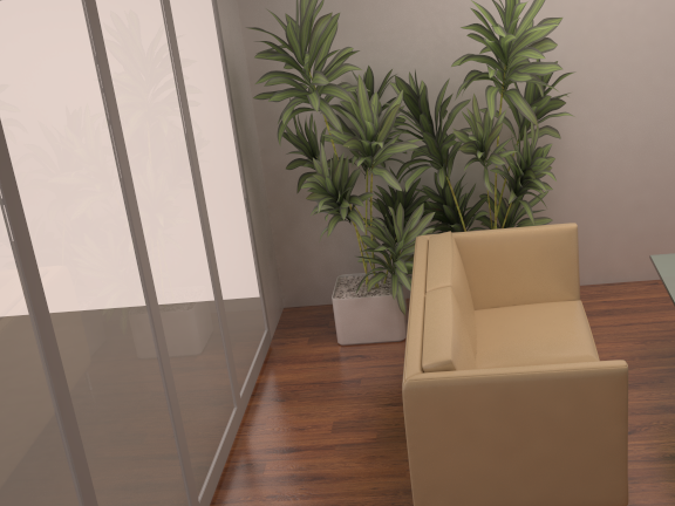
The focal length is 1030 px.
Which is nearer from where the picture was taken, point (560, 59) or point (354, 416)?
point (354, 416)

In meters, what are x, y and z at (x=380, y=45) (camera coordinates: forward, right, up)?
(6.40, 0.26, 1.25)

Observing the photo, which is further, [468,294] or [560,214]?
[560,214]

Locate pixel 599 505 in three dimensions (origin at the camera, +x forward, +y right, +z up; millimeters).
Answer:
(4086, 1053, -1014)

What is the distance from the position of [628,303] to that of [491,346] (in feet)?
5.48

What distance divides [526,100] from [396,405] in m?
1.93

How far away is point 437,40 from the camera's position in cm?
636

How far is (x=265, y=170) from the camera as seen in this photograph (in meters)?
6.74

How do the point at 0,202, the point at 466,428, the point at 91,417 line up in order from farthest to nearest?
the point at 466,428 > the point at 91,417 > the point at 0,202

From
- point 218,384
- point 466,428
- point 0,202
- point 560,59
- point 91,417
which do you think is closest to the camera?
point 0,202

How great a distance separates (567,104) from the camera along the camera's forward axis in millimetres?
6411

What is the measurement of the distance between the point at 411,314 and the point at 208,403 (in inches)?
42.9

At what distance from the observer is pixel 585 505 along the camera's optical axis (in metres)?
4.09

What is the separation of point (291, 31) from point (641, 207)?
2.53 metres

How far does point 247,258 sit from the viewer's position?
19.8 ft

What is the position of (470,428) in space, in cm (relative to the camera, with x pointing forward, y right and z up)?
(402, 52, -69)

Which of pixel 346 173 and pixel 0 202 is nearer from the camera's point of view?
pixel 0 202

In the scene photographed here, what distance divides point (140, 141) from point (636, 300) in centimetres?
353

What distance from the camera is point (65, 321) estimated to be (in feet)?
10.9

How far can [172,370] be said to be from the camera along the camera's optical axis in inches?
173

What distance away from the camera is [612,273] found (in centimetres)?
674

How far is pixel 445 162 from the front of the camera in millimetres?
6078

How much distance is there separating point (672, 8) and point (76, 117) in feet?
13.0
